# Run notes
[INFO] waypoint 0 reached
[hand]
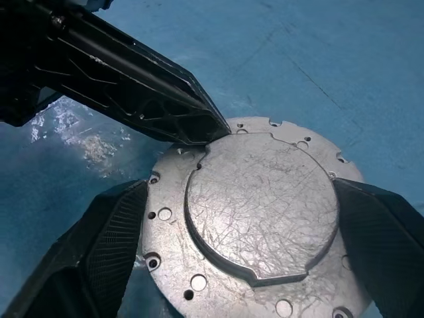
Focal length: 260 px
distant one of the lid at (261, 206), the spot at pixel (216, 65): The spot at pixel (216, 65).
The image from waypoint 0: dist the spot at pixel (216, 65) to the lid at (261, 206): 5.6 inches.
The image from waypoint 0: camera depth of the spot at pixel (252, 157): 4.0 inches.
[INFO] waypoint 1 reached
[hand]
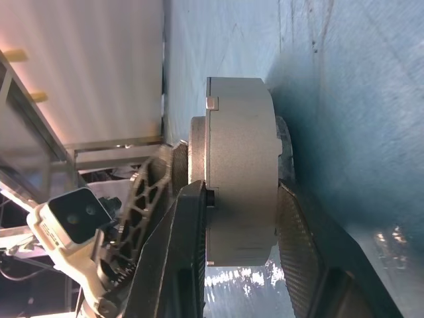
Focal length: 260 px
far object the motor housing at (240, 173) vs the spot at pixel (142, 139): The spot at pixel (142, 139).
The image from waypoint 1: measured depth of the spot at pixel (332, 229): 2.6 inches.
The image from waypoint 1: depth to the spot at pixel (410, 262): 3.0 inches.
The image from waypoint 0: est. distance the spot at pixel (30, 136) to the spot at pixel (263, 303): 6.3 inches.
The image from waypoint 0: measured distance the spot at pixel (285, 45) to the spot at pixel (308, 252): 7.1 inches.
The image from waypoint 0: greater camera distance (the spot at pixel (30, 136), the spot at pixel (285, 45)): The spot at pixel (285, 45).
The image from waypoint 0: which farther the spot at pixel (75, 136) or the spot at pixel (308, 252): The spot at pixel (75, 136).
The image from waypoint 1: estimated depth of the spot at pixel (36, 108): 30.9 inches.
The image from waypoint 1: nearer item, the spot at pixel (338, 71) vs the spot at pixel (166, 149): The spot at pixel (338, 71).
